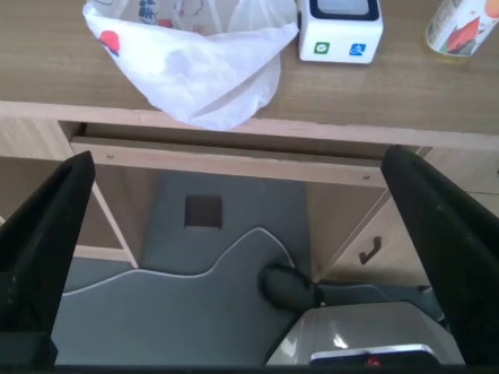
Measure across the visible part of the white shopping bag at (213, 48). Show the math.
Real size: about 20.5 cm
Edges: (107, 48), (281, 48)
Apparent size = 281 - 107 = 174 px
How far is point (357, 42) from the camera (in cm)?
47.3
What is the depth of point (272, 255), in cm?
110.6
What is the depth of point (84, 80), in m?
0.486
